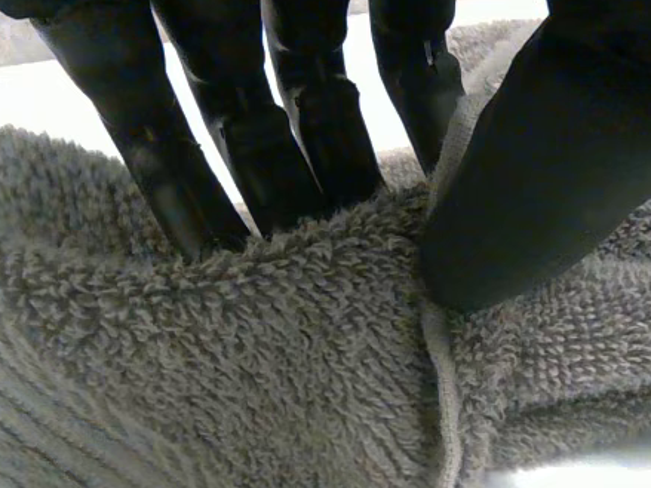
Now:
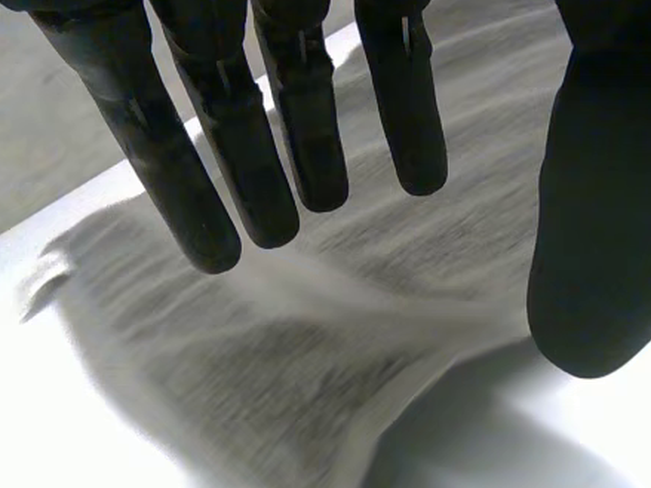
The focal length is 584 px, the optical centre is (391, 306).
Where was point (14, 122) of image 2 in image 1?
out of view
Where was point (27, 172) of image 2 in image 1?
out of view
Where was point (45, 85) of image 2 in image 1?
out of view
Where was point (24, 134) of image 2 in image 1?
out of view
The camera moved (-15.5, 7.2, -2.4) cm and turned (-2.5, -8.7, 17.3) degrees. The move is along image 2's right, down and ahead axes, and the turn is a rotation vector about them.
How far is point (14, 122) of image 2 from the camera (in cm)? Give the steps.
Match in image 1: out of view, so can't triangulate
Depth by eye ~ 57.1 cm
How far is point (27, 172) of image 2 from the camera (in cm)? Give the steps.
Match in image 1: out of view, so can't triangulate
Depth by eye ~ 59.1 cm
